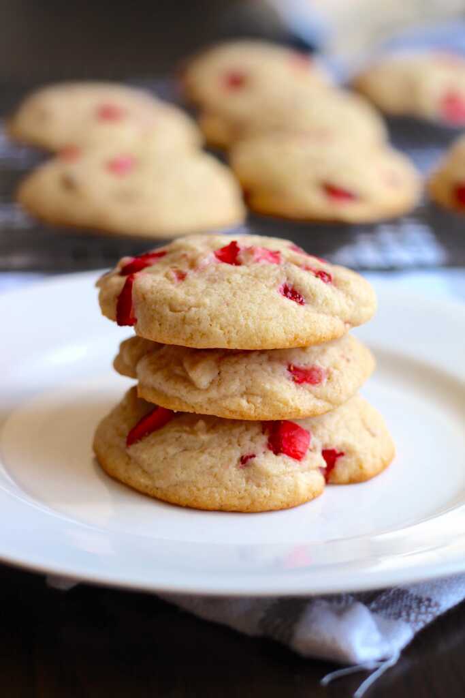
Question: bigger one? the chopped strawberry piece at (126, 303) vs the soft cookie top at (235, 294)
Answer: The soft cookie top

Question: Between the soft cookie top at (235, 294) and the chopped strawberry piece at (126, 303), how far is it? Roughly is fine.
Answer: 3 centimetres

